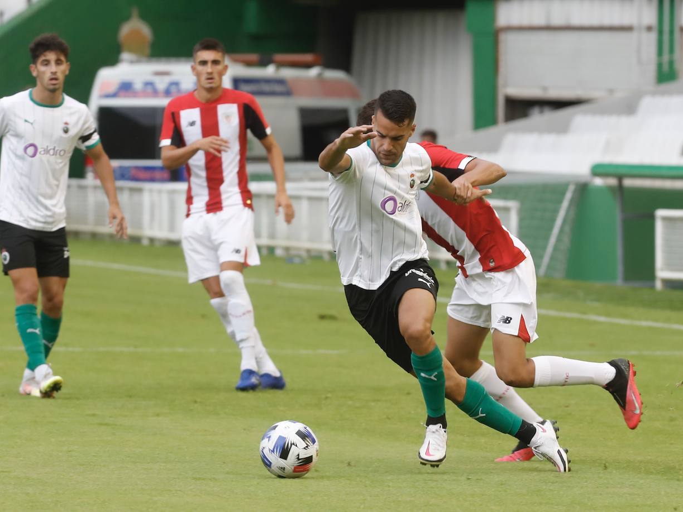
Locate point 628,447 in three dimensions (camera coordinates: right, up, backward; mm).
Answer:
(1492, -995, -14257)

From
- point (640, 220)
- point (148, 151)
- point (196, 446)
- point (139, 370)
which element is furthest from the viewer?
point (148, 151)

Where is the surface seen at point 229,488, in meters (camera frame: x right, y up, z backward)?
(-0.46, -0.94, -11.13)

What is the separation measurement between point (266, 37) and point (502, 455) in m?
44.2

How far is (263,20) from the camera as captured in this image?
57150 mm

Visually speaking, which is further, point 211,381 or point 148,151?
point 148,151

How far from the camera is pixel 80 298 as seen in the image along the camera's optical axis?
28.9 meters

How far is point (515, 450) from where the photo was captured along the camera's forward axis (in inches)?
520

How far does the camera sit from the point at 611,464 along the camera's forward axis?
42.1ft

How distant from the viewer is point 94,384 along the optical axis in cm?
1829

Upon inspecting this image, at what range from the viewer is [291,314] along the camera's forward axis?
2704cm

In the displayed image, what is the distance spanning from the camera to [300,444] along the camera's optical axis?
39.0 ft

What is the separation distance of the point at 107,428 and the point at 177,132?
12.8ft

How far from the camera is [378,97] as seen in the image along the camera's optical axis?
39.9 ft

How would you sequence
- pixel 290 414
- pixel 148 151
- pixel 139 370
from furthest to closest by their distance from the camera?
pixel 148 151 → pixel 139 370 → pixel 290 414

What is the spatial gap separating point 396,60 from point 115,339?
35.3 meters

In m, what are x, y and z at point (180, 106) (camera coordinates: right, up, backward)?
(-1.07, 1.00, -18.29)

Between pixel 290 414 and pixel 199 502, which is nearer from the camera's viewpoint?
pixel 199 502

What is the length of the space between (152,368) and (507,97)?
1284 inches

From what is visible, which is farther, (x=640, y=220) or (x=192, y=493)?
(x=640, y=220)

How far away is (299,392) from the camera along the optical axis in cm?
1786

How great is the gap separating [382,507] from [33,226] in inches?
284

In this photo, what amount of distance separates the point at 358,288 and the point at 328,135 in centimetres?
3231
